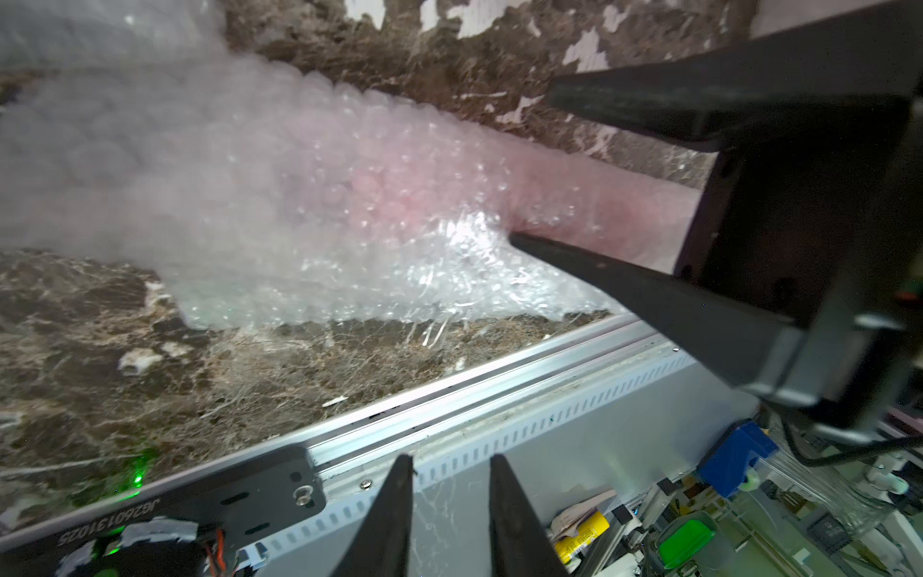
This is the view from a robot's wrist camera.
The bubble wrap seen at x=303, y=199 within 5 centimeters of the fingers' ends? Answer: No.
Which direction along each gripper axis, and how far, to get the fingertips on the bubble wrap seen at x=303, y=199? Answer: Left 4.3 centimeters, up 6.7 centimeters, forward 3.3 centimeters.
